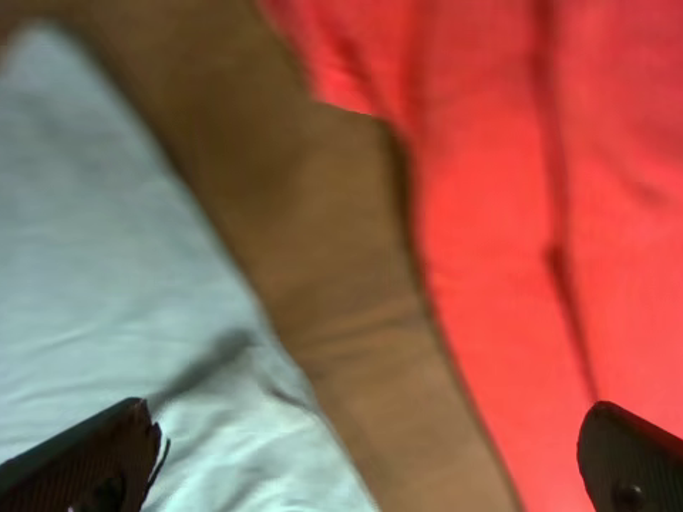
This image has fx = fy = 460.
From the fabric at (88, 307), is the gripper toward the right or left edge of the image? right
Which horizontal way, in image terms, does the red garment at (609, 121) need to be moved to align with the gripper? left
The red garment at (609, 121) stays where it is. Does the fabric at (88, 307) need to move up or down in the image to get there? up
